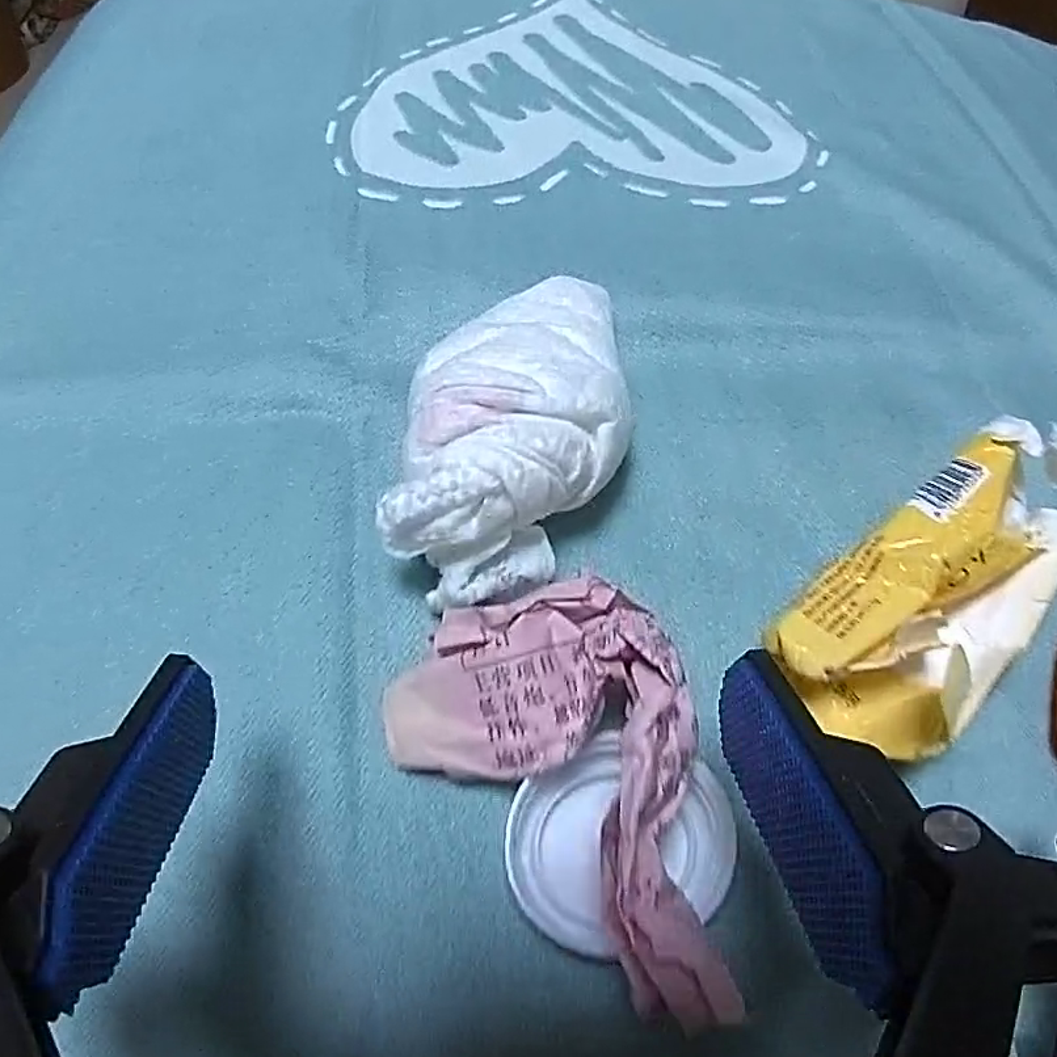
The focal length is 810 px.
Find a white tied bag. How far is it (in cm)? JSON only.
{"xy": [523, 428], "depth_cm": 15.2}
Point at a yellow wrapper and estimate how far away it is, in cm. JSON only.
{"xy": [917, 598], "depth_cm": 14.0}
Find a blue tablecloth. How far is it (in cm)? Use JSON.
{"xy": [156, 362], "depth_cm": 19.6}
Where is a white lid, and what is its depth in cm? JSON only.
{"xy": [576, 874], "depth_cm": 13.0}
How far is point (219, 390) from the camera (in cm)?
19.1
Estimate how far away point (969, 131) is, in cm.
27.0
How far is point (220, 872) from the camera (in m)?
0.13
